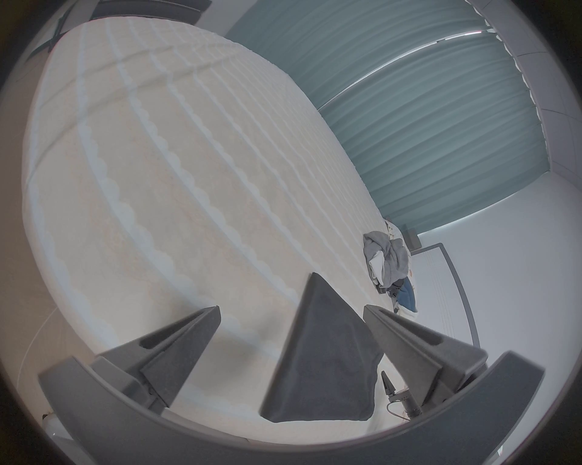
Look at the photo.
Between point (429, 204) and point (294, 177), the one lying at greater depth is point (429, 204).
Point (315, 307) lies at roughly 0.21 m from the camera.
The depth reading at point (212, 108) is 0.21 m.
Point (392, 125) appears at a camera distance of 1.08 m.
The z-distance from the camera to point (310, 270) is 0.26 m.
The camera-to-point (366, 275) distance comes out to 0.46 m.
